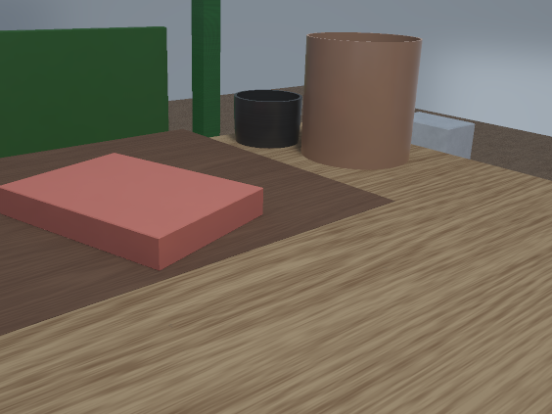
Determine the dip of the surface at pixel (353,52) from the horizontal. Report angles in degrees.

90

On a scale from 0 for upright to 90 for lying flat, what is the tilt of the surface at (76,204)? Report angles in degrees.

90

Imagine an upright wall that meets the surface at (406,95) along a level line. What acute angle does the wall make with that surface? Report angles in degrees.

0

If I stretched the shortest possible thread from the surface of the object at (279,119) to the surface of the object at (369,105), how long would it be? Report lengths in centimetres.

1.2

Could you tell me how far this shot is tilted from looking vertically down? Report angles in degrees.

69

